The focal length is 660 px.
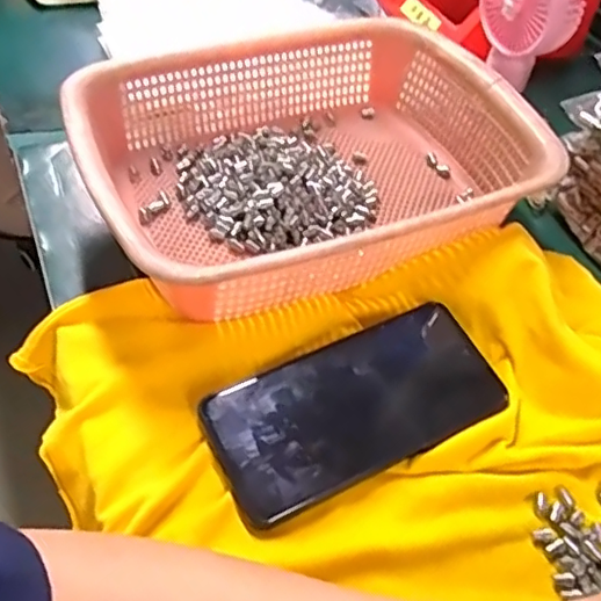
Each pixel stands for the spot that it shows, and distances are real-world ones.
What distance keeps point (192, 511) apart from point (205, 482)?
0.016m

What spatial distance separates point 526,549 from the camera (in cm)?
33.6

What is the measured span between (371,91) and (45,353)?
1.093ft

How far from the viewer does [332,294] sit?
41.9 centimetres

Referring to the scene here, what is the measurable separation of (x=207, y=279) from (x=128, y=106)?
7.85 inches

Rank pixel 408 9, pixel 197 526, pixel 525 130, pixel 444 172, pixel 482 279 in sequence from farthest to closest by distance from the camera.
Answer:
pixel 408 9
pixel 444 172
pixel 525 130
pixel 482 279
pixel 197 526

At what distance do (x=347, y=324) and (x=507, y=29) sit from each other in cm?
26.9

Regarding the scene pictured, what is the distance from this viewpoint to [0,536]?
0.798ft

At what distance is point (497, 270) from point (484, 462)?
113mm

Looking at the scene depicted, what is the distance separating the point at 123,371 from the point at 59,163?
19.7 cm

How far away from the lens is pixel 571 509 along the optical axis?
13.75 inches

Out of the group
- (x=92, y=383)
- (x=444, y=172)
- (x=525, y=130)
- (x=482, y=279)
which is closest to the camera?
(x=92, y=383)

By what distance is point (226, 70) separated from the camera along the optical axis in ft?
1.617

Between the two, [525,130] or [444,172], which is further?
[444,172]

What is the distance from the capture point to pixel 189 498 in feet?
1.088

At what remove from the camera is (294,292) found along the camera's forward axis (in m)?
0.396

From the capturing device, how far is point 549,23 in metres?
0.471

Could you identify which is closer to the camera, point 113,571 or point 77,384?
point 113,571

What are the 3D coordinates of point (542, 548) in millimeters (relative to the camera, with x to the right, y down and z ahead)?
(122, 125, 337)

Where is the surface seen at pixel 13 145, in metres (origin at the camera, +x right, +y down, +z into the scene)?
(-0.221, -0.119, 0.505)

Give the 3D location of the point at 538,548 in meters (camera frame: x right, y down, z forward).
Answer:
(0.121, 0.126, 0.338)

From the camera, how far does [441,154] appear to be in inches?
20.23
